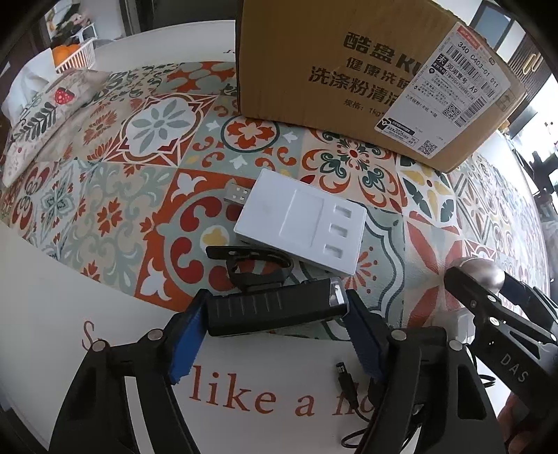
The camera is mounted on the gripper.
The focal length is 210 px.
Q: The white battery charger length? Use centimeters. Use a full sentence.
A: Judging from the image, the white battery charger is about 9.0cm long.
Q: Estimate how far from the lens the cardboard box is. Use centimeters. Use a full sentence.
A: Looking through the camera, the cardboard box is about 10.7cm away.
